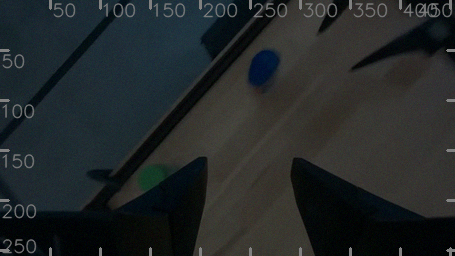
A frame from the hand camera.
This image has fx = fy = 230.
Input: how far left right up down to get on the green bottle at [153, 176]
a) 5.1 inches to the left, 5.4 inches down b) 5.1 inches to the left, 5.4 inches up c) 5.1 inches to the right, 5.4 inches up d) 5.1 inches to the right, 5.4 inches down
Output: a)
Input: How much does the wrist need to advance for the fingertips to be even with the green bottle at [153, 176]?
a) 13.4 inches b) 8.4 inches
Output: b)
